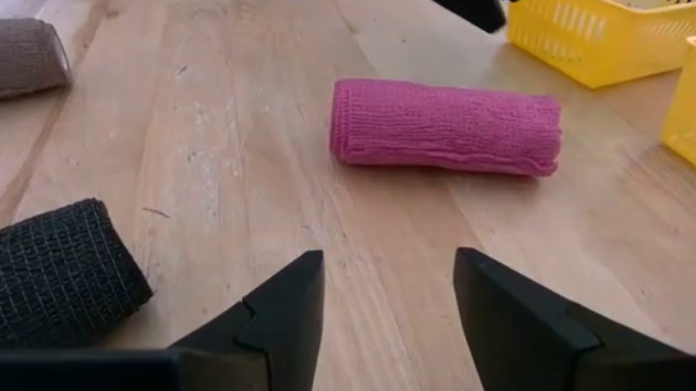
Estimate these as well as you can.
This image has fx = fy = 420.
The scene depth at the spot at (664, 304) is 0.167 m.
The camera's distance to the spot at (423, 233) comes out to 0.184 m.
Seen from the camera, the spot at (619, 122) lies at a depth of 0.264 m.
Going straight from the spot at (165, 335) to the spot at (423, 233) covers 0.109 m.
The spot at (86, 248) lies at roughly 0.127 m from the camera.
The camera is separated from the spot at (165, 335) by 0.140 m.
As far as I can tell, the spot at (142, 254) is 0.163 m from the camera.
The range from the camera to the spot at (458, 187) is 0.208 m.
